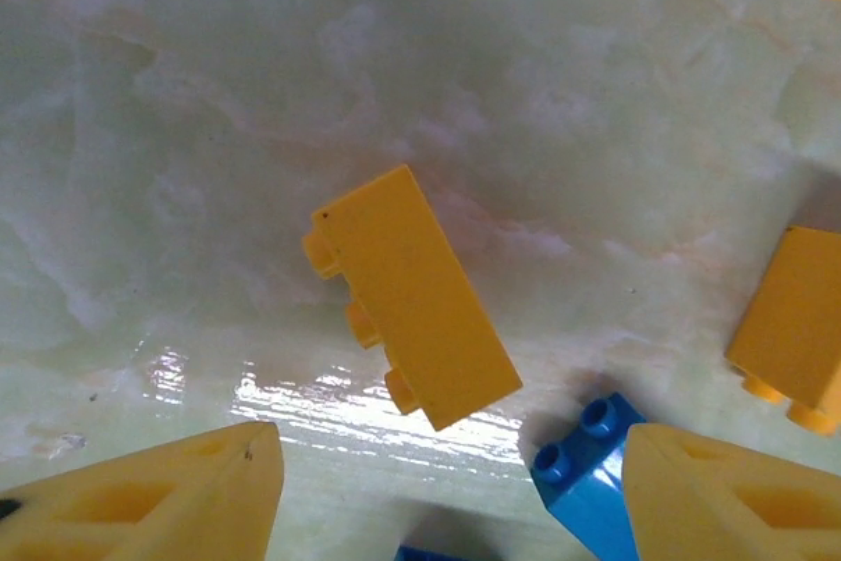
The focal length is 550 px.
Would the blue brick @ (585, 447) survive a crop that discards the left half of the image? yes
When the blue brick @ (585, 447) is spotted after the orange-yellow brick @ (418, 302) during a straight side-to-side glance across the photo, toward which side, right or left, is the glance moving? right
If the photo is trimmed a little at a time from the bottom, which of the blue brick @ (585, 447) or the orange-yellow brick @ (418, 302) gets cut off first? the blue brick
Taking image rows numbered from the bottom, is the row of the orange-yellow brick @ (418, 302) minus the row of the blue brick @ (585, 447) positive or negative? positive
